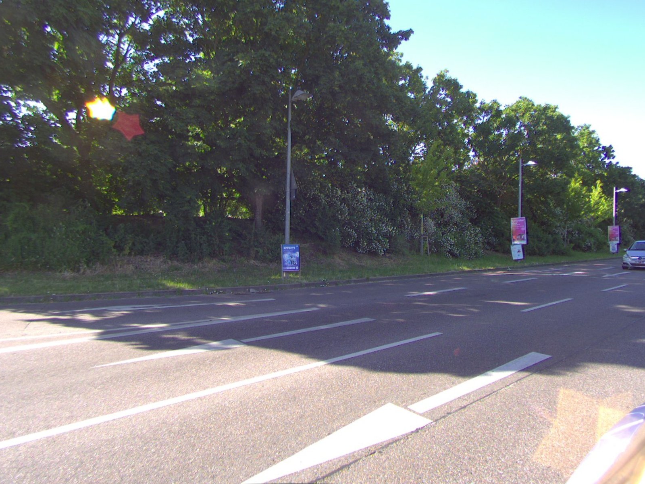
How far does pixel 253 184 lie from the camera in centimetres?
1546

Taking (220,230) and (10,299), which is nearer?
(10,299)

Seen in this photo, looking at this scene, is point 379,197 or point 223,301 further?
point 379,197

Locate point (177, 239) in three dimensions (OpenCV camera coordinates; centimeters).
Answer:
(-530, -8, 1428)

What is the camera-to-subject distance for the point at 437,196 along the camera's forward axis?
2701 centimetres

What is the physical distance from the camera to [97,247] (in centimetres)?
1224

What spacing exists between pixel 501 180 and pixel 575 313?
94.1ft

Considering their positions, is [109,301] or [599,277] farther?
[599,277]

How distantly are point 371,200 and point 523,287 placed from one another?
12710mm

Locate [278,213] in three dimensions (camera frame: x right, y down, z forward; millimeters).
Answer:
(-2102, -1294, 18764)

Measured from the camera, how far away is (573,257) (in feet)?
100

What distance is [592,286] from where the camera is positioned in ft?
45.3

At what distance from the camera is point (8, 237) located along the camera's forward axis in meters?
11.2

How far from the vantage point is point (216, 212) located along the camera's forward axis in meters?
16.5

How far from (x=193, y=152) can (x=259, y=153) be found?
2.52 m

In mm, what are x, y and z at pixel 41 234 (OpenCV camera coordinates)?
(-8485, -197, 11536)

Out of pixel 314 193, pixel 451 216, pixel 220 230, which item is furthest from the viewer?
pixel 451 216

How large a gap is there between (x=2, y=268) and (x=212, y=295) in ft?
20.1

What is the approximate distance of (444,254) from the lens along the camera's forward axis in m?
23.9

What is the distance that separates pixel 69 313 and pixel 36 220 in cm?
622

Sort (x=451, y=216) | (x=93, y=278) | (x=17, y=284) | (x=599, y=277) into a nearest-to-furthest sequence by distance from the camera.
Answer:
1. (x=17, y=284)
2. (x=93, y=278)
3. (x=599, y=277)
4. (x=451, y=216)

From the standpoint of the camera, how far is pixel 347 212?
20393 millimetres

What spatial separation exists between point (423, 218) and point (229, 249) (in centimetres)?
1234
